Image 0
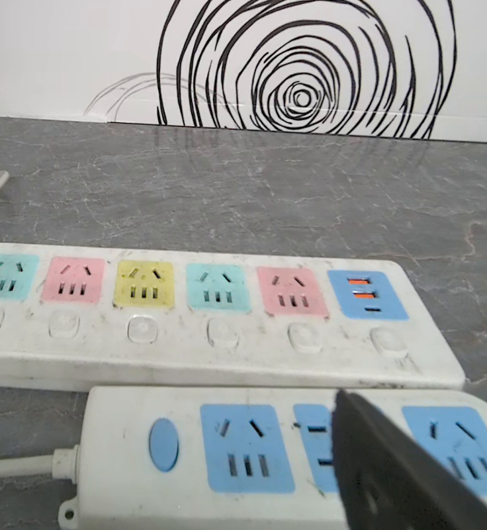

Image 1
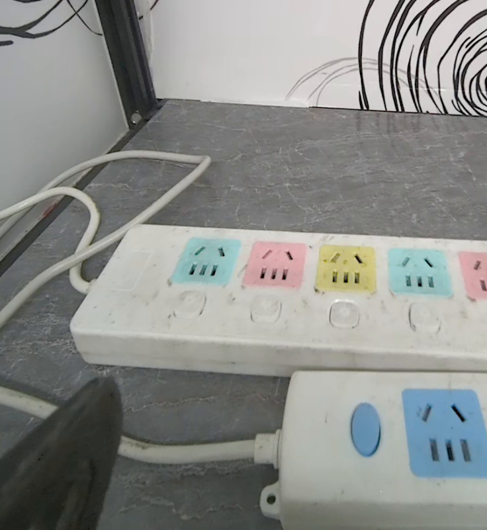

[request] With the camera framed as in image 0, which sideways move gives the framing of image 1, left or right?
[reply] Left
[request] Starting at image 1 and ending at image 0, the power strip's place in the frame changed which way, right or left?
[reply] Left
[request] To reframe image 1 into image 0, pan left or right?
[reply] Right
